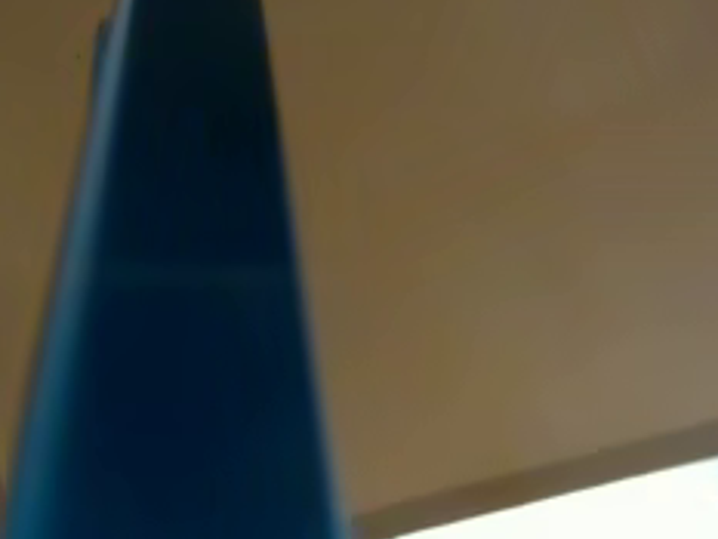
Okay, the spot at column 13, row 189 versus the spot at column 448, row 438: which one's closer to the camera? spot at column 13, row 189
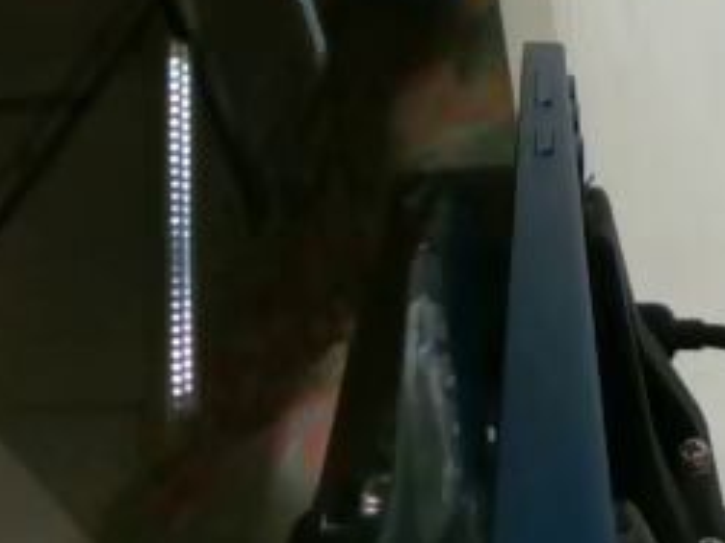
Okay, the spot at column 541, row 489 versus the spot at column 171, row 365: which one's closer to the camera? spot at column 541, row 489
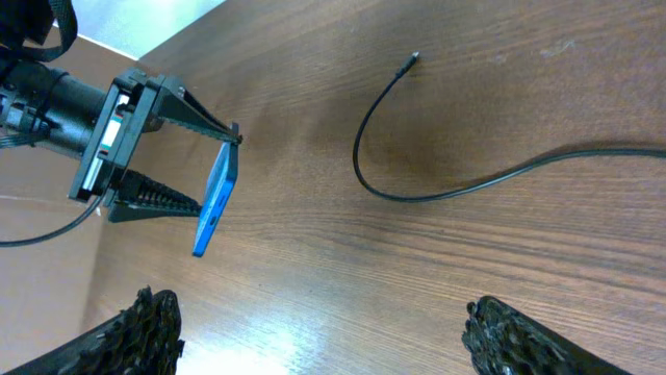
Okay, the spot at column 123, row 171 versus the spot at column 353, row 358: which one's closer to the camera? spot at column 123, row 171
